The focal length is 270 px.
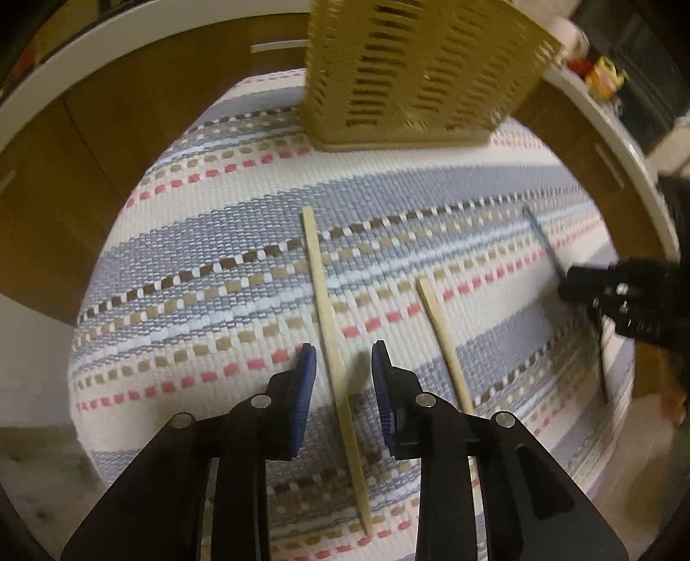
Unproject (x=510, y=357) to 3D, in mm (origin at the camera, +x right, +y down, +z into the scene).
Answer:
(111, 48, 148)

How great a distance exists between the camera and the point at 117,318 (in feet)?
0.366

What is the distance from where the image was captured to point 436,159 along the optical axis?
0.188 m

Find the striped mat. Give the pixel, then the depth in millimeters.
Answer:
[216,242], 136 millimeters

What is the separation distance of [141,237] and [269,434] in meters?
0.141

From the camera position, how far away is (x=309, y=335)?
13.2cm

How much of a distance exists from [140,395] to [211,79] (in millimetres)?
311

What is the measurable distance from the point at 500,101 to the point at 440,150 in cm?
7.4

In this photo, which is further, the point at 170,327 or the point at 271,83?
the point at 271,83

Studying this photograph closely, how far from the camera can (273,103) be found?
0.588 ft

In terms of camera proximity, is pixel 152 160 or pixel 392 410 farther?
pixel 152 160

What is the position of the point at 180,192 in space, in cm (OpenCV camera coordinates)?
(-10.7, -6.1, 14.1)

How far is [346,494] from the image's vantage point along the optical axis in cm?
10.9

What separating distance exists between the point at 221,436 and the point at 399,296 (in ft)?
0.370

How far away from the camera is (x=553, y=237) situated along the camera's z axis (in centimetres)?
19.4

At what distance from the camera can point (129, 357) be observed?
0.353ft

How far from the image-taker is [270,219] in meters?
0.146

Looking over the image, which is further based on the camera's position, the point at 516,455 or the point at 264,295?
the point at 264,295
